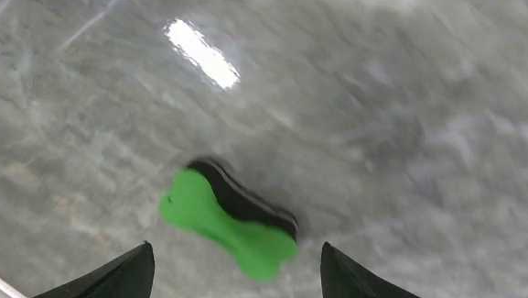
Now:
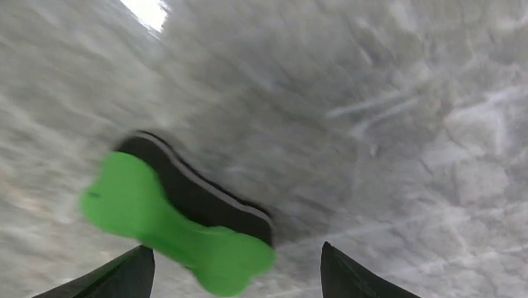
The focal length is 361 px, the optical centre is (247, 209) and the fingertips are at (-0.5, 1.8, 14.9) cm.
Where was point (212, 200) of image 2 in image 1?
[252, 207]
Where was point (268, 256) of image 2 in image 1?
[294, 252]
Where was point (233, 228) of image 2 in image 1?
[268, 228]
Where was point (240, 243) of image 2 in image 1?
[272, 241]
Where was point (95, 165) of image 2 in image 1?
[170, 181]
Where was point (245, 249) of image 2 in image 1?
[276, 246]
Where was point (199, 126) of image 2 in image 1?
[242, 153]
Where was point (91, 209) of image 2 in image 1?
[166, 209]
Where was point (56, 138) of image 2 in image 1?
[145, 163]
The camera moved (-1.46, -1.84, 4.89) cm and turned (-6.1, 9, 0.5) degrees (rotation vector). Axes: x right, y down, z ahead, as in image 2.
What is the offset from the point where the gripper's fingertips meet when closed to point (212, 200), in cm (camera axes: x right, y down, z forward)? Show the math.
Match in image 1: (252, 207)
Lens distortion: small
With the camera's turn undone = (252, 207) rotated by (6.1, -9, -0.5) degrees = (195, 168)
Disparity in y = 168 - 200 = -32 px
Pixels from centre = 168 - 209 = -41 px
Depth = (focal length · move down - pixels from centre · move ahead) / disparity = (361 · (-1.84) - (-41) · 4.89) / (-32) = (-664.24 - (-200.49)) / (-32) = -463.75 / (-32) = 14.5 cm
Right of the camera = (x - centre x) · depth / focal length = (212 - 247) · 14.5 / 361 = -1.4 cm
Down from the camera = (y - centre y) · depth / focal length = (200 - 209) · 14.5 / 361 = -0.4 cm
From the fingertips = (right, down, depth) - fingertips = (-1.4, -0.4, 14.5) - (-0.5, 1.8, 14.9) = (-0.9, -2.2, -0.4) cm
Between the fingers? maybe
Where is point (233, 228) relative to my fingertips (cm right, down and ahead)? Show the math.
Match in image 1: (268, 228)
Lens distortion: small
With the camera's turn undone = (268, 228) rotated by (6.1, -9, -0.5) degrees = (211, 190)
Disparity in y = 190 - 228 = -38 px
Pixels from centre = 190 - 209 = -19 px
Depth = (focal length · move down - pixels from centre · move ahead) / disparity = (361 · (-1.84) - (-19) · 4.89) / (-38) = (-664.24 - (-92.91)) / (-38) = -571.33 / (-38) = 15.0 cm
Right of the camera = (x - centre x) · depth / focal length = (233 - 247) · 15.0 / 361 = -0.6 cm
Down from the camera = (y - centre y) · depth / focal length = (228 - 209) · 15.0 / 361 = 0.8 cm
From the fingertips = (right, down, depth) - fingertips = (-0.6, 0.8, 15.0) - (-0.5, 1.8, 14.9) = (-0.1, -1.0, 0.1) cm
Between the fingers? maybe
